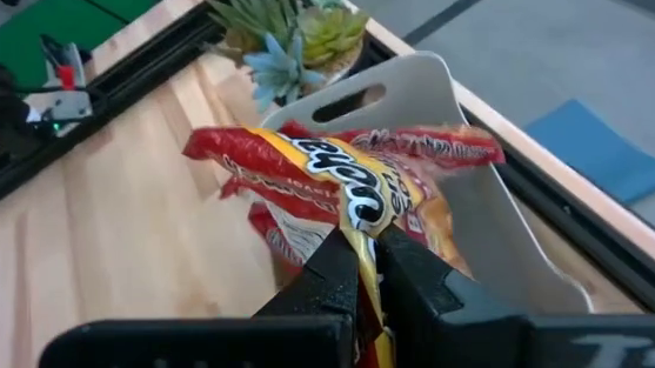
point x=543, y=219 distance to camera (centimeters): 24.7
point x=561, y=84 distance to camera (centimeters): 121.3
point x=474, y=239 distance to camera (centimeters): 24.8
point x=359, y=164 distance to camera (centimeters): 11.4
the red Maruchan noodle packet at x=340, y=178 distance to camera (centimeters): 10.7
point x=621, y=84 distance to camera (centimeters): 114.1
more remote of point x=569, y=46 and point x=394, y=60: point x=569, y=46
